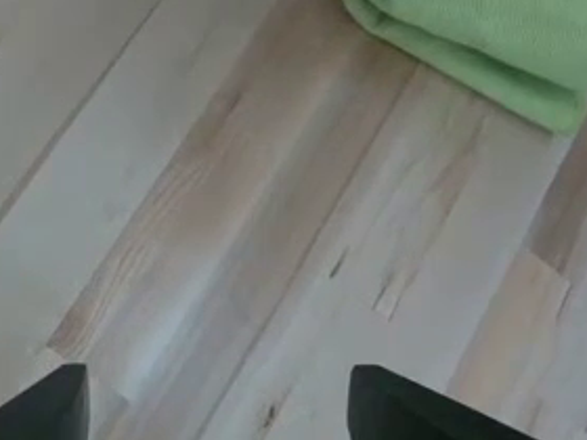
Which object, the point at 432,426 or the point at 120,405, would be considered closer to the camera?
the point at 432,426

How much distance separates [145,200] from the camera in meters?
0.290

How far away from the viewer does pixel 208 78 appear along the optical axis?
0.312 metres

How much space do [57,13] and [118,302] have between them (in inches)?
5.02

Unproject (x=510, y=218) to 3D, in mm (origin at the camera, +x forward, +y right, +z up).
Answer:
(377, 108, 0)

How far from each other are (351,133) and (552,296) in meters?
0.140

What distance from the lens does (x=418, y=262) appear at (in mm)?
348

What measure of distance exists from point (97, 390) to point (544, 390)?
0.759 feet

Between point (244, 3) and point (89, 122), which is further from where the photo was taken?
point (244, 3)

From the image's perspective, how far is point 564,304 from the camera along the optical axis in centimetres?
38.5

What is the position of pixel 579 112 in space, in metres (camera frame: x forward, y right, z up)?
(0.403, 0.148, 0.056)

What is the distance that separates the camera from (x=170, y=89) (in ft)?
0.994

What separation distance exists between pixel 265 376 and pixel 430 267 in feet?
0.336

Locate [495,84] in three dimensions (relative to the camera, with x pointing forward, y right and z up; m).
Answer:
(0.382, 0.101, 0.069)

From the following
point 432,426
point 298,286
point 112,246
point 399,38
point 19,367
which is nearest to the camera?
point 432,426

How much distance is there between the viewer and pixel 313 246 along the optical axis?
12.74 inches

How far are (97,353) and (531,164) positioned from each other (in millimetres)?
248

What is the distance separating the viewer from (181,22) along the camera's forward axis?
0.310 meters

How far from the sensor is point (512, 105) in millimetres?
386

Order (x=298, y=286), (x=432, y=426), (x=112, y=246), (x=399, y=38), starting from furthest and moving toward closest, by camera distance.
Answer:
(x=399, y=38)
(x=298, y=286)
(x=112, y=246)
(x=432, y=426)

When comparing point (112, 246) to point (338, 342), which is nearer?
point (112, 246)

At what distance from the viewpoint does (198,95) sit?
308 mm

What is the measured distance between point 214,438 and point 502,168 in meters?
0.205
